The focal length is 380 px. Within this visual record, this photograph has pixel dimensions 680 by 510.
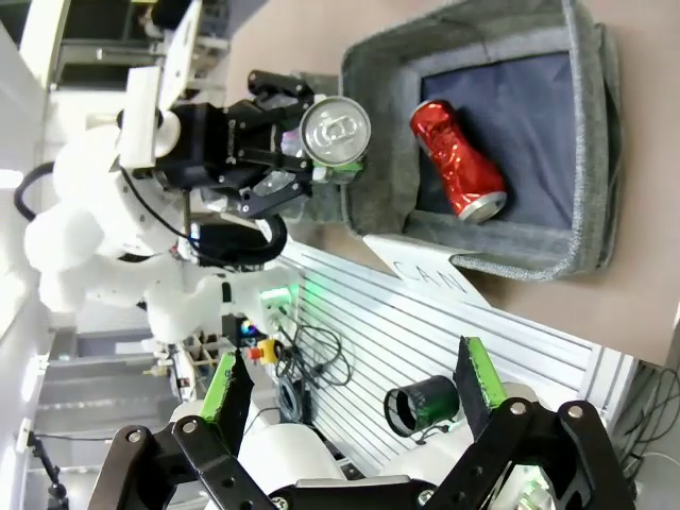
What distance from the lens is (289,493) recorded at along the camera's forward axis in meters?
0.075

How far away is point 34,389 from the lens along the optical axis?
12.163ft

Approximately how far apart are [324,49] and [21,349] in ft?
18.085

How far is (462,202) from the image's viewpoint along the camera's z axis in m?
0.348

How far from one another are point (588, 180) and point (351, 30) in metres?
0.487

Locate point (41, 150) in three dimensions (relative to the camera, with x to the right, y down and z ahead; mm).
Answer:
(-4761, -1788, 4695)

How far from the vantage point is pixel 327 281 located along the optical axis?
93.1 cm

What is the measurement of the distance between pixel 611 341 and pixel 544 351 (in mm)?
199

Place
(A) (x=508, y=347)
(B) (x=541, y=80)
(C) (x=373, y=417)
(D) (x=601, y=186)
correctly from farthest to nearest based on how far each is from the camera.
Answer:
(C) (x=373, y=417) → (A) (x=508, y=347) → (B) (x=541, y=80) → (D) (x=601, y=186)

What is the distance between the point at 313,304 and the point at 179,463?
0.908 meters

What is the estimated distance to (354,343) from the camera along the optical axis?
33.52 inches

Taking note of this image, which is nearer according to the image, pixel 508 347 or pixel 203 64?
pixel 508 347

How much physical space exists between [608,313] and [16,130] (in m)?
6.003

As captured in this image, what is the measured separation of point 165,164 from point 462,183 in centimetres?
26.8

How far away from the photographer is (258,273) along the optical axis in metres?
1.120

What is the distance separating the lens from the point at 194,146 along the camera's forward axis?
0.293 m

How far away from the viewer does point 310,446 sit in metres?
0.342

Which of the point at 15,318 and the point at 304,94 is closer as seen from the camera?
the point at 304,94

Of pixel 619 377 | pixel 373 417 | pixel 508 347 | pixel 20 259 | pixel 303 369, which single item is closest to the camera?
pixel 619 377

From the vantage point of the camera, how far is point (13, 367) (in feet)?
11.359

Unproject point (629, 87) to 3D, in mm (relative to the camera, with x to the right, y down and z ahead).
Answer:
(235, -142, 230)

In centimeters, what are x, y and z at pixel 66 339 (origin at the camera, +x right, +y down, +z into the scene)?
(-437.1, 122.6, 502.0)

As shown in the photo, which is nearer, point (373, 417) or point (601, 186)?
point (601, 186)
